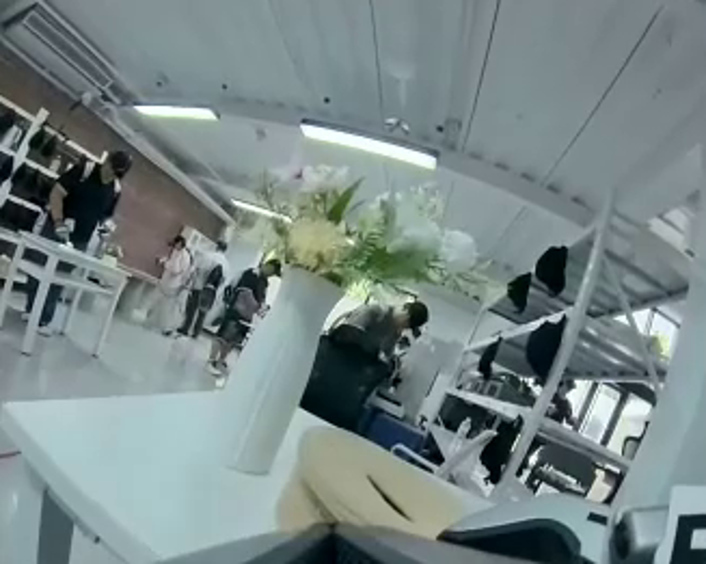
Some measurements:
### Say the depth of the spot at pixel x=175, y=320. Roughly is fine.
around 448 cm

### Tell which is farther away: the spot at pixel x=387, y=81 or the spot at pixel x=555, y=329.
the spot at pixel x=387, y=81

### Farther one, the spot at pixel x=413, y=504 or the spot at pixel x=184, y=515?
the spot at pixel x=413, y=504

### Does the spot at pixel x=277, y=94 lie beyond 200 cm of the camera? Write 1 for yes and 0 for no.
1

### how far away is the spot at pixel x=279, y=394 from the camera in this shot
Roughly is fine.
around 33 cm

